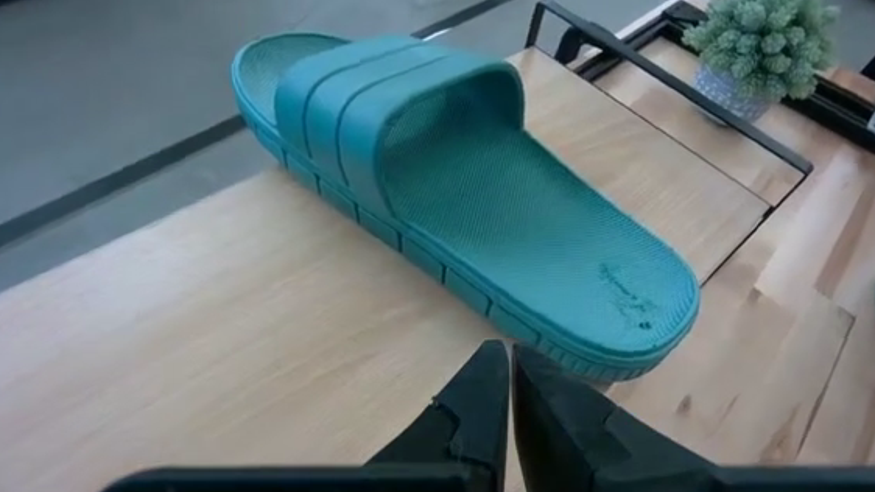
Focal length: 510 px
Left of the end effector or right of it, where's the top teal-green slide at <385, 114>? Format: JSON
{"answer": "left"}
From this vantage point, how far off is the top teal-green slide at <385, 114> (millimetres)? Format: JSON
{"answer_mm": 203}
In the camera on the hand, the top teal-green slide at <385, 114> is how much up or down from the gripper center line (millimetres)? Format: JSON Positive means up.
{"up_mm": 47}
